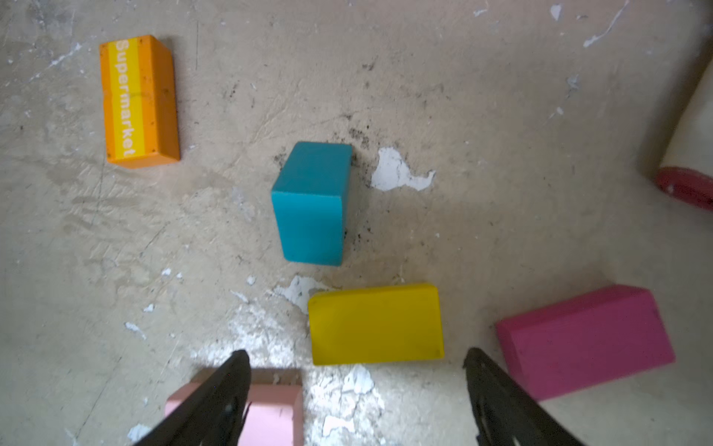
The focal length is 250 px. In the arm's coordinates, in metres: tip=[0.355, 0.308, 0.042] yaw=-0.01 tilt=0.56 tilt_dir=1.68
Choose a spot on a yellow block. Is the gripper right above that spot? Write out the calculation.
Yellow block: at (372, 324)
Where the gripper would land: (355, 348)
Error right in the image ≈ 0.008 m
Error up in the image ≈ 0.010 m
Image right, in the arm's axes = (cos(yaw), sin(yaw)) = (cos(-0.01), sin(-0.01)) = (1.000, -0.010)
Image up, in the arm's axes = (-sin(yaw), cos(yaw)) = (0.010, 1.000)
Move = error right · image right + error up · image up = 0.008 · (1.000, -0.010) + 0.010 · (0.010, 1.000) = (0.008, 0.010) m
New position = tip + move = (0.355, 0.308) + (0.008, 0.010) = (0.363, 0.318) m
Distance to move = √(0.008² + 0.010²) = 0.013 m
Lined up (within 0.02 m)? 0.013 < 0.02, so yes
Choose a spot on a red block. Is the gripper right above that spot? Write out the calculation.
Red block: at (595, 338)
Where the gripper would land: (355, 348)
Error right in the image ≈ 0.100 m
Error up in the image ≈ 0.006 m
Image right, in the arm's axes = (cos(yaw), sin(yaw)) = (cos(-0.01), sin(-0.01)) = (1.000, -0.010)
Image up, in the arm's axes = (-sin(yaw), cos(yaw)) = (0.010, 1.000)
Move = error right · image right + error up · image up = 0.100 · (1.000, -0.010) + 0.006 · (0.010, 1.000) = (0.100, 0.005) m
New position = tip + move = (0.355, 0.308) + (0.100, 0.005) = (0.455, 0.313) m
Distance to move = √(0.100² + 0.005²) = 0.100 m
Lined up (within 0.02 m)? 0.100 ≥ 0.02, so no
